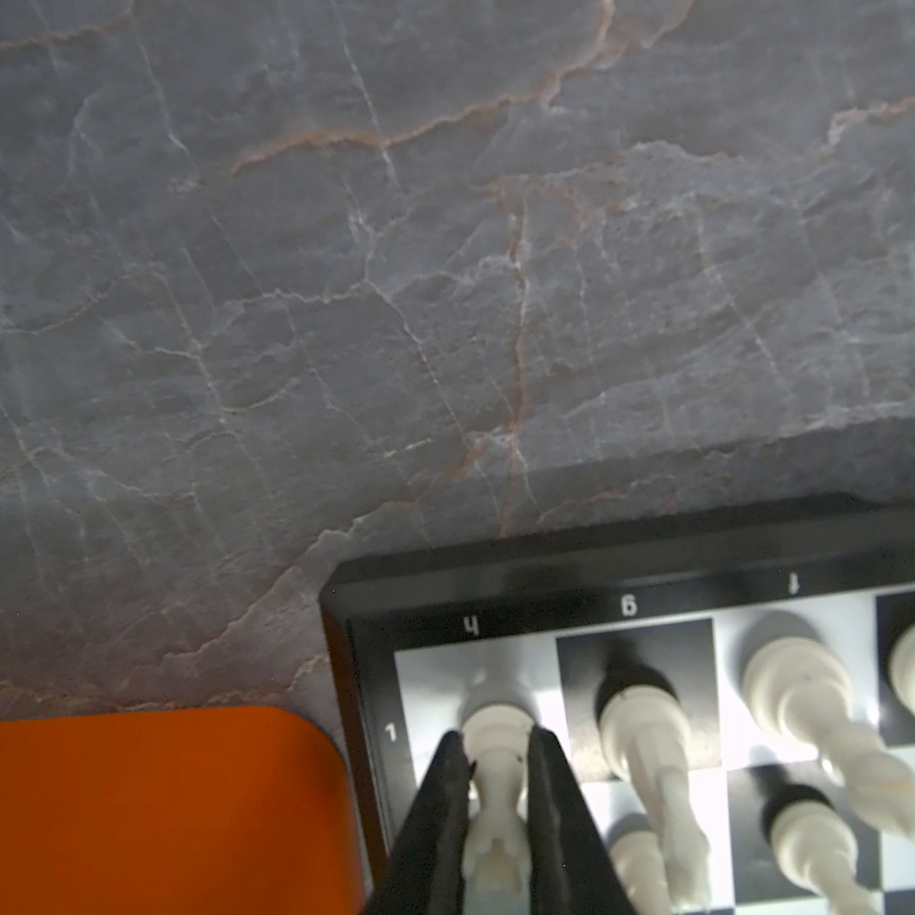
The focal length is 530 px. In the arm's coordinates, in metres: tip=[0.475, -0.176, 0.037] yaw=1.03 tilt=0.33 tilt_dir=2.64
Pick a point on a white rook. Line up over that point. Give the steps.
White rook: pixel (495, 720)
Going straight down, the gripper lands at: (497, 757)
Error right in the image: about 0.000 m
Error up in the image: about -0.001 m
Image right, in the arm's axes = (cos(yaw), sin(yaw)) = (cos(1.03), sin(1.03)) = (0.515, 0.857)
Image up, in the arm's axes = (-sin(yaw), cos(yaw)) = (-0.857, 0.515)
Move = error right * image right + error up * image up = 0.000 * (0.515, 0.857) + (-0.001) * (-0.857, 0.515) = (0.001, -0.001) m
Goal = tip + move = (0.475, -0.176) + (0.001, -0.001) = (0.476, -0.177) m
Distance to move = sqrt(0.001^2 + (-0.001)^2) = 0.001 m
Already lined up (within 0.02 m)? 0.001 < 0.02, so yes
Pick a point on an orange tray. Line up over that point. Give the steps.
Orange tray: pixel (38, 806)
Going straight down, the gripper lands at: (497, 757)
Error right in the image: about -0.087 m
Error up in the image: about -0.013 m
Image right, in the arm's axes = (cos(yaw), sin(yaw)) = (cos(1.03), sin(1.03)) = (0.515, 0.857)
Image up, in the arm's axes = (-sin(yaw), cos(yaw)) = (-0.857, 0.515)
Move = error right * image right + error up * image up = -0.087 * (0.515, 0.857) + (-0.013) * (-0.857, 0.515) = (-0.034, -0.081) m
Goal = tip + move = (0.475, -0.176) + (-0.034, -0.081) = (0.441, -0.257) m
Distance to move = sqrt((-0.034)^2 + (-0.081)^2) = 0.088 m
Already lined up (within 0.02 m)? 0.088 >= 0.02, so no
